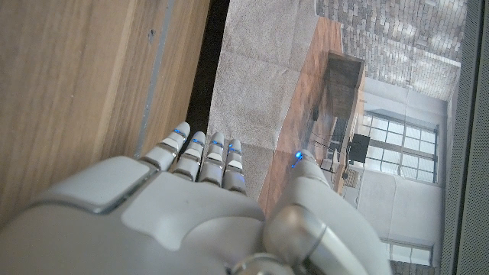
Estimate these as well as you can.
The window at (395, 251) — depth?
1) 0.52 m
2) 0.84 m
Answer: 1
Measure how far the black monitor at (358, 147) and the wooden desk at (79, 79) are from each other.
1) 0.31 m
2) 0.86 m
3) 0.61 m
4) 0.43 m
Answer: 3
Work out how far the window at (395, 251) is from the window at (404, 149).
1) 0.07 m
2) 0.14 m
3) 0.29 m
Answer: 3
